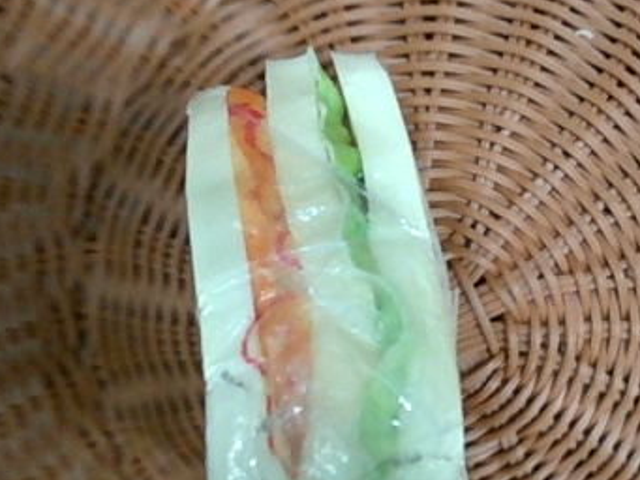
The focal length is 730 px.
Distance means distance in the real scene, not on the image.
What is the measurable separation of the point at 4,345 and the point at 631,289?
18.1cm

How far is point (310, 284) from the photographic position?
0.138 metres

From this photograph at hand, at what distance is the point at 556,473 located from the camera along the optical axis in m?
0.210

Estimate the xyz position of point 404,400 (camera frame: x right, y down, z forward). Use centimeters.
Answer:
(1.5, 2.8, 12.4)

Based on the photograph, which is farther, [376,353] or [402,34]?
[402,34]

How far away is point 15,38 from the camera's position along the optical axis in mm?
194

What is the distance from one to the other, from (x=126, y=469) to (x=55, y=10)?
0.450 ft

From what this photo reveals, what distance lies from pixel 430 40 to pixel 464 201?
4.7cm

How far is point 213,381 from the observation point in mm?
130

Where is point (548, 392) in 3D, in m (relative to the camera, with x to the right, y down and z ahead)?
(0.068, 0.045, 0.207)

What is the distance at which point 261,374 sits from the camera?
128 mm

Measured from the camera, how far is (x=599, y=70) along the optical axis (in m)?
0.199

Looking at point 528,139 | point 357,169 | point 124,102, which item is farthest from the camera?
point 124,102

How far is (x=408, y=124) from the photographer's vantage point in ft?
0.682

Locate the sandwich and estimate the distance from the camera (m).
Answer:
[321,375], 0.125 m

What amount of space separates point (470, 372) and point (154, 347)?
0.097 metres

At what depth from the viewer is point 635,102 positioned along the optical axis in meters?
0.196

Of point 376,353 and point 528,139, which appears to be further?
point 528,139
